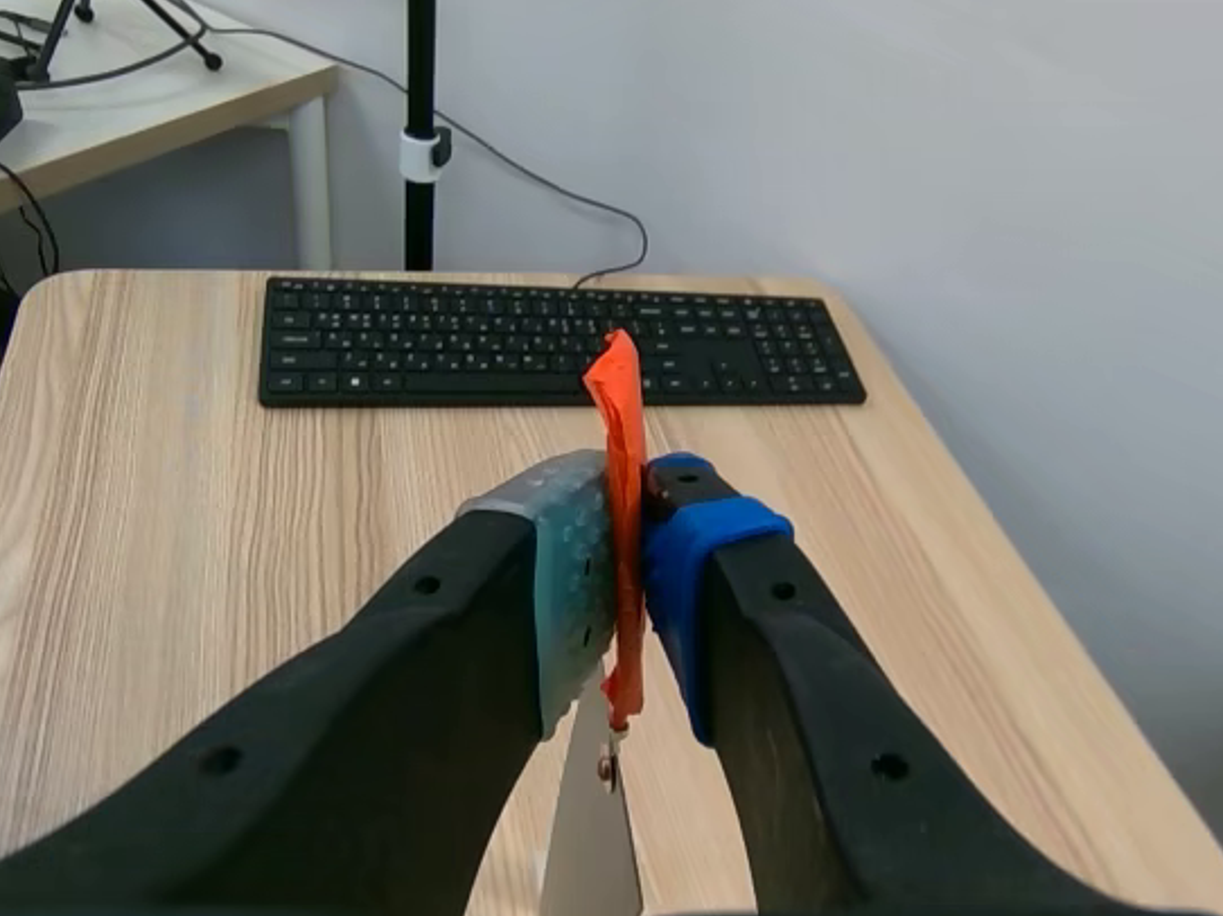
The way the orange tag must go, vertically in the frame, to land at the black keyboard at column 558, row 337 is up.
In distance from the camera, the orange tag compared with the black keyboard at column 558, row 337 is closer.
